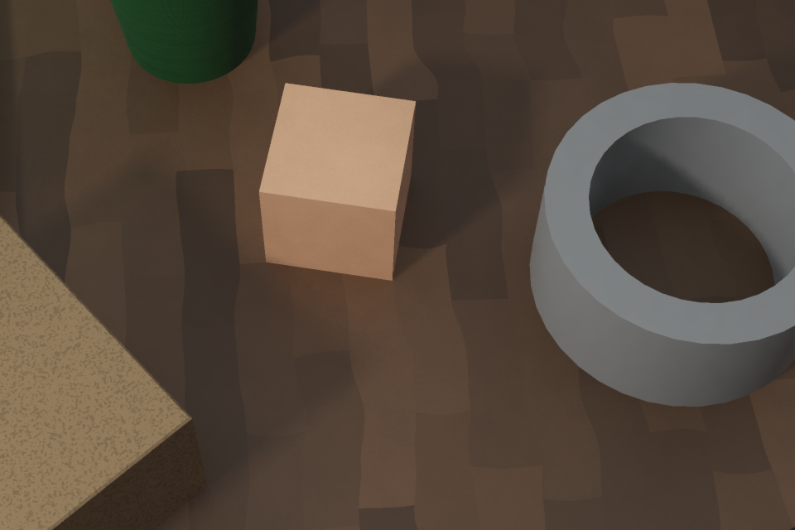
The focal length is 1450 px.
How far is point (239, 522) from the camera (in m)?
0.49
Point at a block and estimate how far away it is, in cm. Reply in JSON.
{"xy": [337, 180], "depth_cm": 50.0}
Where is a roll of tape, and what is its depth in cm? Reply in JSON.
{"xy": [633, 317], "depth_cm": 47.6}
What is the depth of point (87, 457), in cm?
43.7
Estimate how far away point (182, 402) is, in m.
0.51
